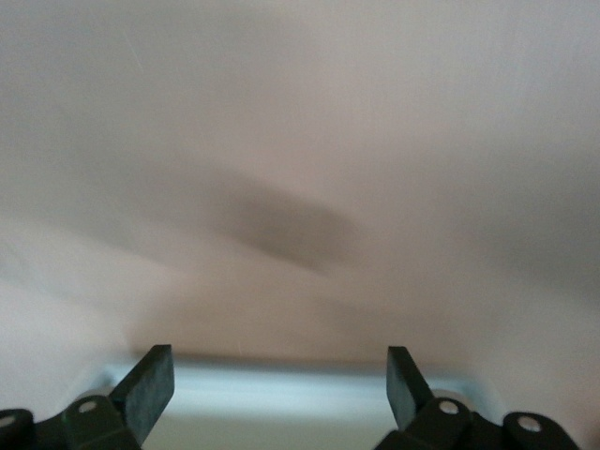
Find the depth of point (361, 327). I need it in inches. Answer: around 9.9 in
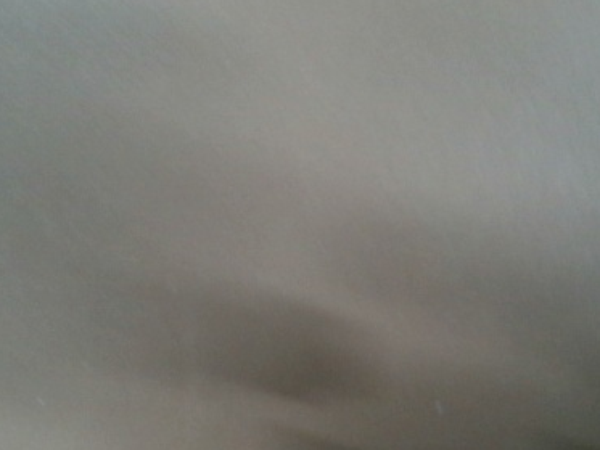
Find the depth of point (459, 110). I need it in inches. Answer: around 7.8 in
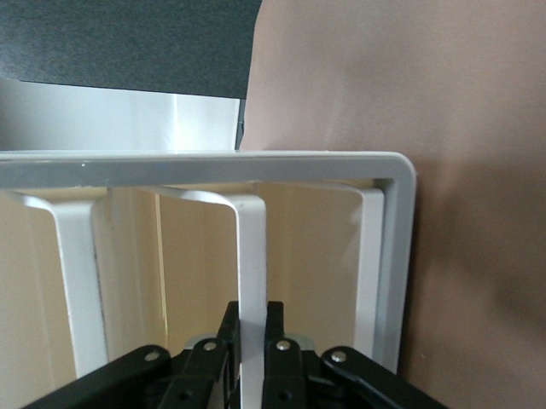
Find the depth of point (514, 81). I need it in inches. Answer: around 5.0 in
